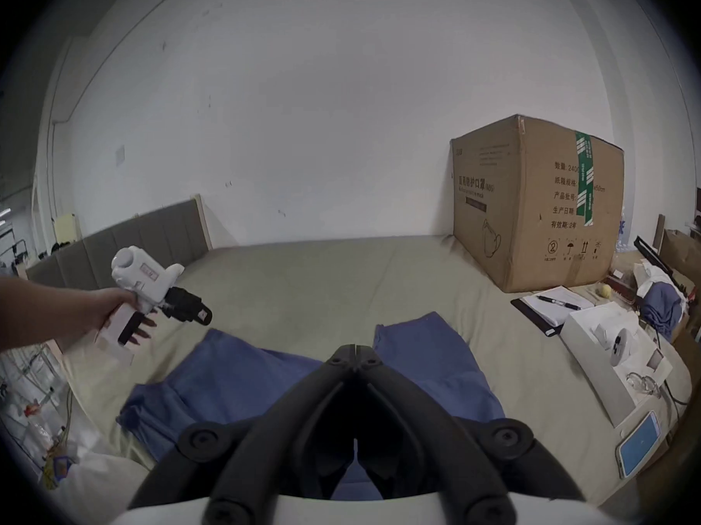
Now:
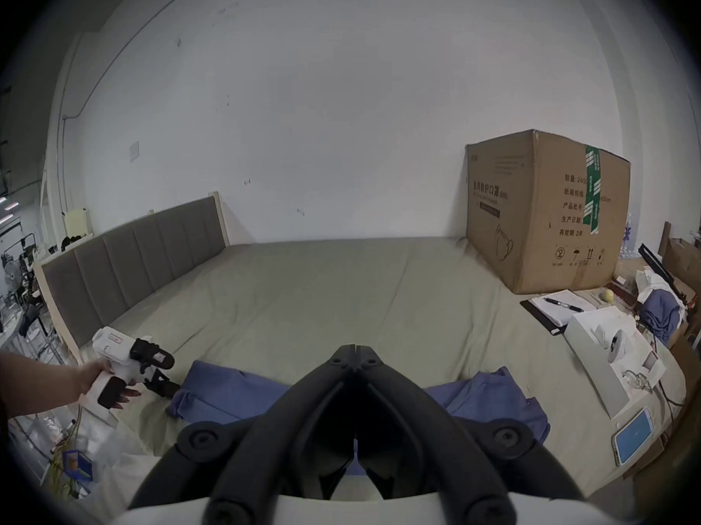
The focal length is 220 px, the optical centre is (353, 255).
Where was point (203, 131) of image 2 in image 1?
[186, 133]
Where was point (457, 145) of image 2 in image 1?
[442, 140]
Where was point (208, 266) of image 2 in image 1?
[190, 270]
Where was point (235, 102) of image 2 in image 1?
[217, 103]
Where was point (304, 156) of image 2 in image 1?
[285, 155]
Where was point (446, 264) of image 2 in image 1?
[430, 263]
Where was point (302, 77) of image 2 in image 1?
[283, 76]
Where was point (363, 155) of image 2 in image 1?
[344, 153]
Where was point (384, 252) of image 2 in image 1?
[366, 252]
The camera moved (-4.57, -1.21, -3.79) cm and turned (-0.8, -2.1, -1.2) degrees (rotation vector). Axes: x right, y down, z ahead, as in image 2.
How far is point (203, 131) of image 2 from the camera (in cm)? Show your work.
In image 1: (186, 133)
Lens distortion: too large to triangulate
Depth ≈ 110.1 cm
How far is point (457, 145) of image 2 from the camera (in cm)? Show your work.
In image 1: (442, 140)
Lens distortion: too large to triangulate
Depth ≈ 95.5 cm
